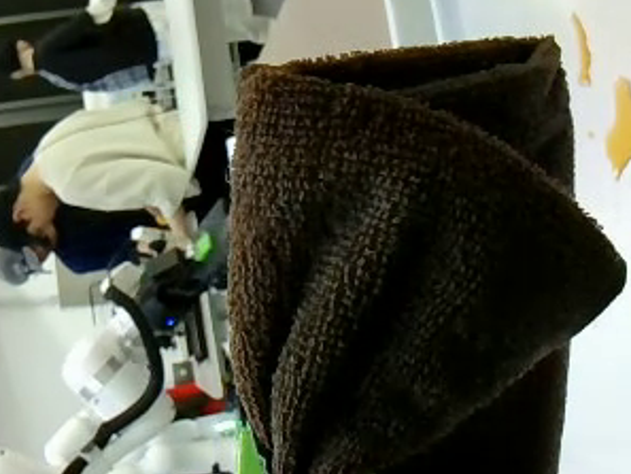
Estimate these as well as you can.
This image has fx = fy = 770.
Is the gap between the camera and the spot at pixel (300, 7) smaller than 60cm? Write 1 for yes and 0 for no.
0
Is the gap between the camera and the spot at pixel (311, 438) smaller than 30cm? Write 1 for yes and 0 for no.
1
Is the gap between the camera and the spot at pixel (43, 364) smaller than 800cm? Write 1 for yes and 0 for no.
1
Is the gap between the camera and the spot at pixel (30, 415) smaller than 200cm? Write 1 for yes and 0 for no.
0
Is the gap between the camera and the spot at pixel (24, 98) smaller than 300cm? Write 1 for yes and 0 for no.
0
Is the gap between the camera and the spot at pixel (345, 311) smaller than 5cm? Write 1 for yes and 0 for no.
0
